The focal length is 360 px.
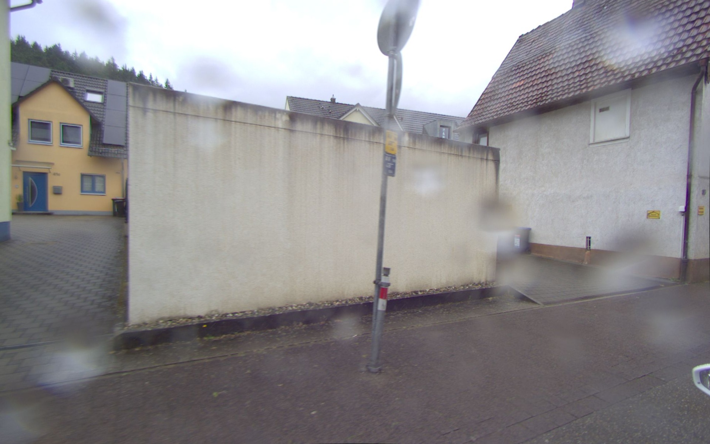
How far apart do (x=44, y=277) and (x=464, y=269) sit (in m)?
7.30

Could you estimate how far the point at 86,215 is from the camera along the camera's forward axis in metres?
21.6

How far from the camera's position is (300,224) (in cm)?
484

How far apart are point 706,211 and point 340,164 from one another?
9.88 metres

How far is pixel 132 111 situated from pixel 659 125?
11.7 meters

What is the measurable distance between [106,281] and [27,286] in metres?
1.01

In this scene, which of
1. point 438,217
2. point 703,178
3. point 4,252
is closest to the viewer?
point 438,217

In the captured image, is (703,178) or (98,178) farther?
(98,178)

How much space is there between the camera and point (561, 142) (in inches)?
469

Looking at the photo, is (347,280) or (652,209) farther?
(652,209)

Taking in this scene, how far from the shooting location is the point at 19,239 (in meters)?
10.3

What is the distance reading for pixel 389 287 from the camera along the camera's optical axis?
571 centimetres

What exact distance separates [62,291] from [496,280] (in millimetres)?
7286

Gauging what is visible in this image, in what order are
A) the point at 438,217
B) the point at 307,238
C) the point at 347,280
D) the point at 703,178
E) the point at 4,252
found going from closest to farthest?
the point at 307,238, the point at 347,280, the point at 438,217, the point at 4,252, the point at 703,178

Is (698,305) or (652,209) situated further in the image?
(652,209)

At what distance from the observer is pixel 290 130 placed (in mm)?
4682

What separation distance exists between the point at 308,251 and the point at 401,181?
6.15 feet

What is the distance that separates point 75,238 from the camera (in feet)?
35.9

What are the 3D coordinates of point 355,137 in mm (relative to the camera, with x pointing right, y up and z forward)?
(-38, 1190, 5193)

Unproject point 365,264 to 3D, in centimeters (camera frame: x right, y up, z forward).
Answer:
(12, -56, 538)

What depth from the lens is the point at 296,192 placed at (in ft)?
15.7

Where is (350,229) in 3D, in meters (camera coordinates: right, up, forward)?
(-0.11, -0.07, 5.24)

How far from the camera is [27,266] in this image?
23.2 ft
